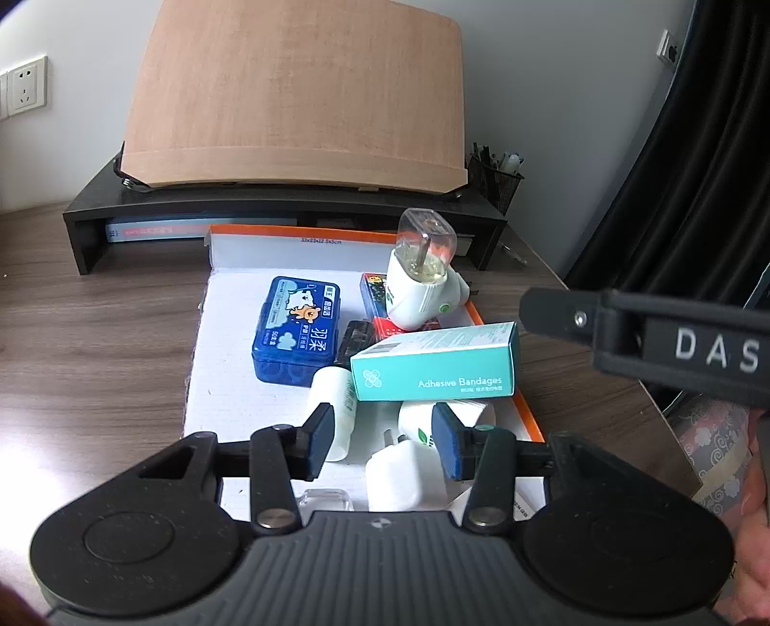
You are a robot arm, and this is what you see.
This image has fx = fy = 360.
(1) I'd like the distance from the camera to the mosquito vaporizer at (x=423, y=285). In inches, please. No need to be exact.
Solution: Roughly 10 in
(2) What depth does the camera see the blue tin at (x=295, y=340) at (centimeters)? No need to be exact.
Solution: Roughly 25 cm
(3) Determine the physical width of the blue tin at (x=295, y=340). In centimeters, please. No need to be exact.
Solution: Roughly 6 cm
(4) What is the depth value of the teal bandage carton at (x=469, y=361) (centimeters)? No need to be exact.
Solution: Roughly 20 cm
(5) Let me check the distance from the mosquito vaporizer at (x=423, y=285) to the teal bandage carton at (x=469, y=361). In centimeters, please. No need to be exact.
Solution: Roughly 8 cm
